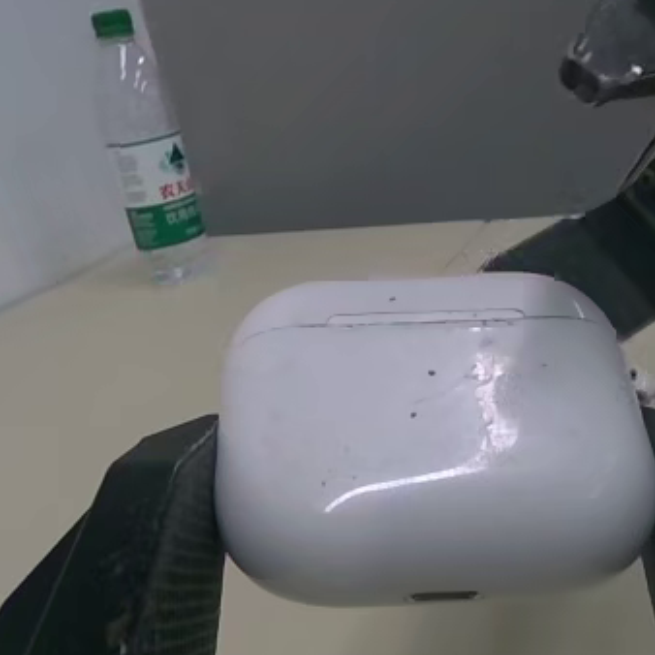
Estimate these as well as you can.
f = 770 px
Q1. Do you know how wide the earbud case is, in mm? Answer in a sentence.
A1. I'd say 49 mm.

